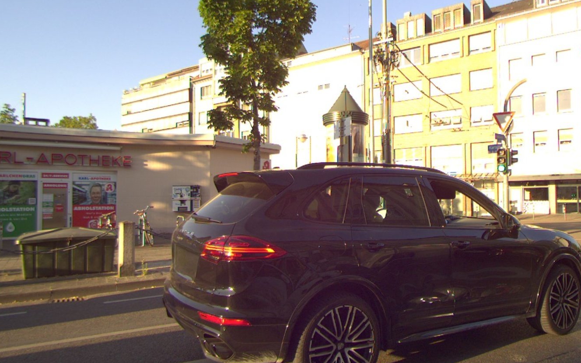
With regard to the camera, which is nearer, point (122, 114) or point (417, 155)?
point (417, 155)

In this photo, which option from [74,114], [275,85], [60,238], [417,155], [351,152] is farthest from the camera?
[74,114]

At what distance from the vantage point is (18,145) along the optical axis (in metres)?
16.6

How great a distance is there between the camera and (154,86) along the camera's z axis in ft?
218

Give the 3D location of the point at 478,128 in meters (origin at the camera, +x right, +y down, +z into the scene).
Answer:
(16.79, -4.53, 37.24)

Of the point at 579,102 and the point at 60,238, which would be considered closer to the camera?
the point at 60,238

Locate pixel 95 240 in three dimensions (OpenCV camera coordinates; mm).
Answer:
(-3874, 1137, 8904)

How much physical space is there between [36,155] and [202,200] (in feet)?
50.9

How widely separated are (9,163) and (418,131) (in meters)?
33.4

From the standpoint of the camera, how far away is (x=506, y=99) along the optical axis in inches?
1411

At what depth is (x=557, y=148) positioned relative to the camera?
3331 centimetres

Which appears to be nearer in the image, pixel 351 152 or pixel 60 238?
pixel 60 238

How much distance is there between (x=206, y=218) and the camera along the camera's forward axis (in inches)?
130

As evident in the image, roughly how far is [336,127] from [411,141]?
30.6 meters

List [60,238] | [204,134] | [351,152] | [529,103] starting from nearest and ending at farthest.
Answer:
[60,238]
[351,152]
[204,134]
[529,103]

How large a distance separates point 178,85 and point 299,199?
63.0m

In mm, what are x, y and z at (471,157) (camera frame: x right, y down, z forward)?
(16396, -2094, 37773)

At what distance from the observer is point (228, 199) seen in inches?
135

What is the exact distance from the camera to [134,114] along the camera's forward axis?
2737 inches

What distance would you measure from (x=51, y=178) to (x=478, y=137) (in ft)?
108

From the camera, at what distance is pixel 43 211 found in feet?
55.5

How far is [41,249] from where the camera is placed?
842 cm

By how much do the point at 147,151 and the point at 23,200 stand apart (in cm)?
465
